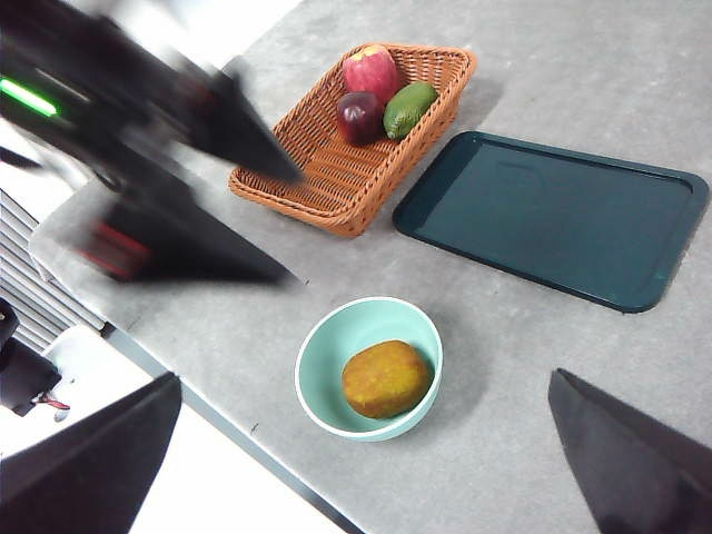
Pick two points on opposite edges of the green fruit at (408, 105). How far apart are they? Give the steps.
Real size ≈ 7.6 cm
Edges: (386, 133), (428, 82)
Apparent size = √((428 - 386)² + (133 - 82)²) = 66 px
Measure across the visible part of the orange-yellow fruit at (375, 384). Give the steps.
Real size ≈ 6.9 cm
Edges: (346, 398), (426, 361)
Apparent size = √((426 - 346)² + (398 - 361)²) = 88 px
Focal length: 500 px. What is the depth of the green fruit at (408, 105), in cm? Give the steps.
Distance from the camera = focal length · real size / apparent size = 500 · 7.6 / 66 = 57.6 cm
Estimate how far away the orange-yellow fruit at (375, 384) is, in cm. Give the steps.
Distance from the camera = focal length · real size / apparent size = 500 · 6.9 / 88 = 39.2 cm
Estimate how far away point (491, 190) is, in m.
0.530
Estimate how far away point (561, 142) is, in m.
0.547
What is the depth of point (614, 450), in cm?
9.5
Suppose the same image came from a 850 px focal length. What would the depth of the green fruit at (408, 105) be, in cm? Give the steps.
Distance from the camera = focal length · real size / apparent size = 850 · 7.6 / 66 = 97.9 cm
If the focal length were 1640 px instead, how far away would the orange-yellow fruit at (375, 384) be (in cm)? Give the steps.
Distance from the camera = focal length · real size / apparent size = 1640 · 6.9 / 88 = 128.6 cm
